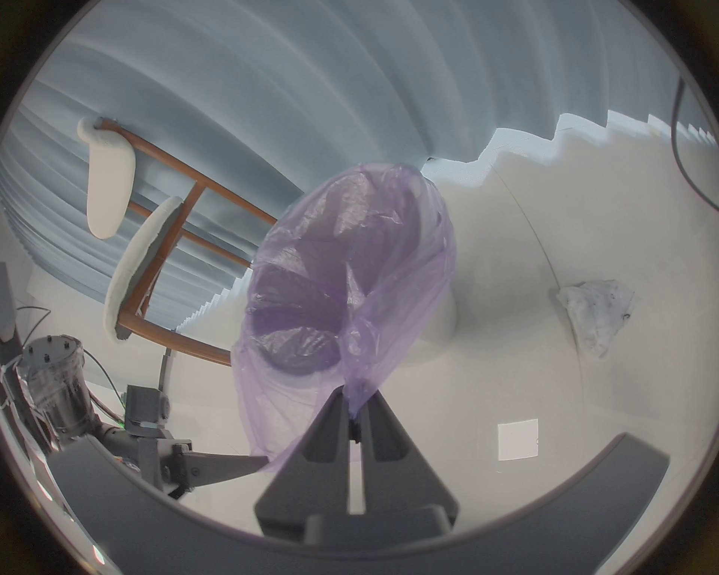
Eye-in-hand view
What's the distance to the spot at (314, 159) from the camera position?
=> 40cm
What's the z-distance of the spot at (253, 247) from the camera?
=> 71cm
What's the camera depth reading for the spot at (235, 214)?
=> 56cm
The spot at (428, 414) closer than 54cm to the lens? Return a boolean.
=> True
